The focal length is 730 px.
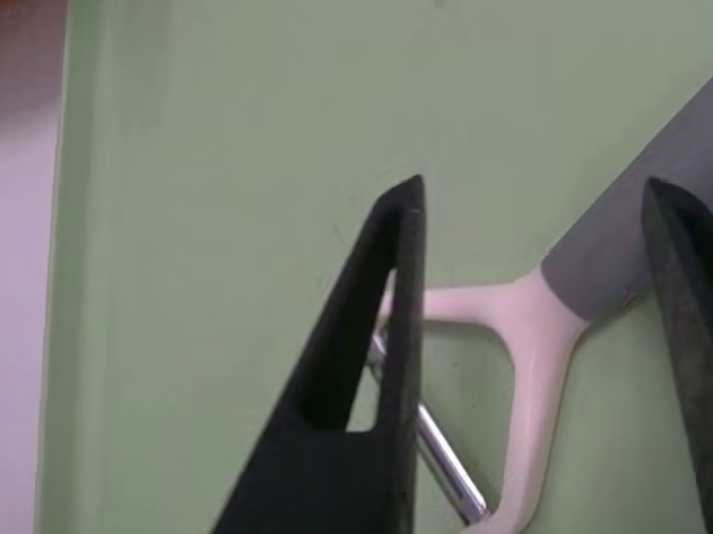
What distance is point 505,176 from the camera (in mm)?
174

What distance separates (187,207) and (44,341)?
0.07 metres

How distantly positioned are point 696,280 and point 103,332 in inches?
8.45

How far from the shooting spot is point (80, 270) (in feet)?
0.90

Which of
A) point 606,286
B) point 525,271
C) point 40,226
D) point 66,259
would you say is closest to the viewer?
point 606,286

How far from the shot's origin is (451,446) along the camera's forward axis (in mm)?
178

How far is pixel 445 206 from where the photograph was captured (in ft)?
0.60

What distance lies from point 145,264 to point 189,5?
0.289 ft

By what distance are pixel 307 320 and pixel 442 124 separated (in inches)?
2.61

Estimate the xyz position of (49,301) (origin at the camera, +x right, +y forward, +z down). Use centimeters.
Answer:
(-10.3, 27.0, 1.1)

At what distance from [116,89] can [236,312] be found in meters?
0.10

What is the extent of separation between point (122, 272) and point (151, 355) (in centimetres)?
3.2

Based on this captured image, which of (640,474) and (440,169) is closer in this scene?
(640,474)

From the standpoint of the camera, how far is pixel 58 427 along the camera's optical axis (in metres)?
0.27

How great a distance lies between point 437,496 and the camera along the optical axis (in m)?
0.18

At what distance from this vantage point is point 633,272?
0.14 metres

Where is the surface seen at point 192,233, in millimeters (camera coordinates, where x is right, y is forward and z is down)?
(-50, 241, -11)

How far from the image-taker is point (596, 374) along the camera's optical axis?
15.7 cm

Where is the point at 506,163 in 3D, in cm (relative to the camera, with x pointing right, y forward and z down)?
(3.7, 17.4, -2.5)

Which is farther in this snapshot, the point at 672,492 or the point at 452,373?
the point at 452,373

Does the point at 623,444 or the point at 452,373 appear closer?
the point at 623,444

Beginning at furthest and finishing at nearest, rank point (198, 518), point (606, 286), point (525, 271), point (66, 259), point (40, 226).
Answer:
1. point (40, 226)
2. point (66, 259)
3. point (198, 518)
4. point (525, 271)
5. point (606, 286)

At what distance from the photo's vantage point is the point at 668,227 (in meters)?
0.10
